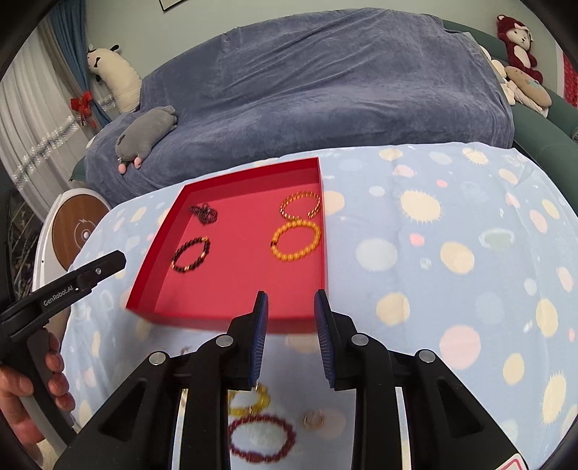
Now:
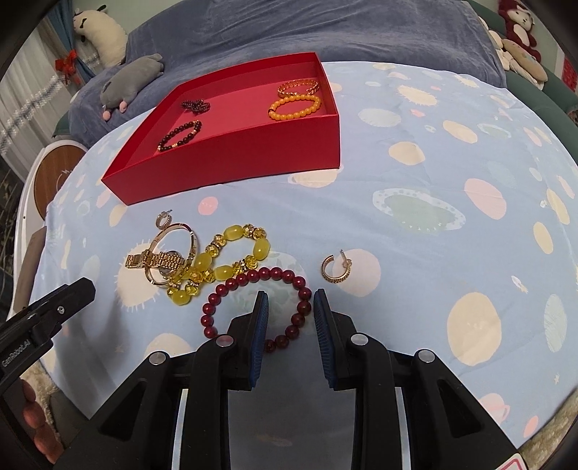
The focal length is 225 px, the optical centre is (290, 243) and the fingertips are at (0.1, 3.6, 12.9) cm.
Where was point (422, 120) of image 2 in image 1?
[419, 252]
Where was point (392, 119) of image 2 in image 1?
[389, 256]
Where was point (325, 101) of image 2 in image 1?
[323, 238]
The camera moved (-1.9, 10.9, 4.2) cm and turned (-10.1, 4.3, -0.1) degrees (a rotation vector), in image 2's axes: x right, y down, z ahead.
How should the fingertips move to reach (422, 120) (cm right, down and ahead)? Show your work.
Same point in image 1: (419, 252)
Lens distortion: too large to triangulate
Depth ≈ 19.6 cm
Right of the camera ≈ 15.1 cm
Down from the camera ≈ -14.0 cm
Offset = (right, down, depth) - fingertips = (15.1, -14.0, 19.6) - (0.1, 3.6, 12.9) = (15.0, -17.6, 6.7) cm
Is that point where the fingertips would close? no
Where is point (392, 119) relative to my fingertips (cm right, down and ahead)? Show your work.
Same point in image 1: (389, 256)
Lens distortion: too large to triangulate
Depth ≈ 20.2 cm
Right of the camera ≈ 11.4 cm
Down from the camera ≈ -13.7 cm
Offset = (right, down, depth) - fingertips = (11.4, -13.7, 20.2) - (0.1, 3.6, 12.9) = (11.3, -17.3, 7.3) cm
Is that point where the fingertips would close? no
